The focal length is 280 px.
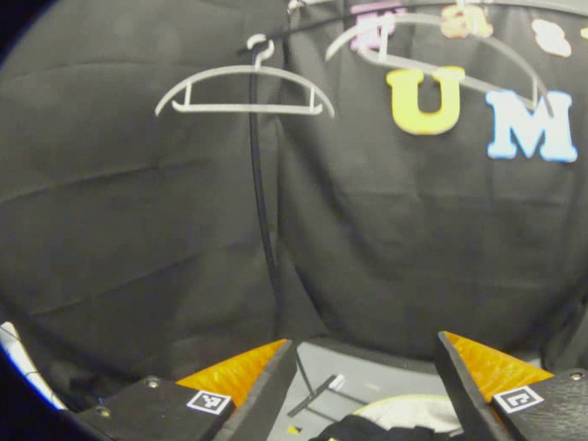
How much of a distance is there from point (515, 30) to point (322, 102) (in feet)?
3.320

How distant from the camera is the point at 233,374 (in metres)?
0.115

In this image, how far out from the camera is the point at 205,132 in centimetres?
101.0

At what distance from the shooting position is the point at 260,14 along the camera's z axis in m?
1.031

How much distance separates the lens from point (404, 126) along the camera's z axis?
965mm

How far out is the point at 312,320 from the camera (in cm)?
143.8

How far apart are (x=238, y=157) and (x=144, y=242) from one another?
1.848 feet

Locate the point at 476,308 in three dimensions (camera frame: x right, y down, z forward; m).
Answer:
(0.737, 0.446, 0.898)

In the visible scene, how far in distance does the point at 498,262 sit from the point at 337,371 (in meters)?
0.970

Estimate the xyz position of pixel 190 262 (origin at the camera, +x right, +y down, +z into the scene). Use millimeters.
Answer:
(-424, 192, 1030)

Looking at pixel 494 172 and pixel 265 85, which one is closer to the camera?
pixel 494 172

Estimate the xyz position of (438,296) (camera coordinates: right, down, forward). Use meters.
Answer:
(0.583, 0.372, 0.973)

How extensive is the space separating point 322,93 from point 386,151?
45.9 centimetres

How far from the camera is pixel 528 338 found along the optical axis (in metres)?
0.829

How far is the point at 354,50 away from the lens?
1.039 metres

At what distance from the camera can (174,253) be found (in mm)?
982

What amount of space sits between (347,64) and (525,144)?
0.898m

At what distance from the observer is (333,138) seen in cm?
113.3

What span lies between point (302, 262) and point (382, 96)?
0.945m

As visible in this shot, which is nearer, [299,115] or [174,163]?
[174,163]
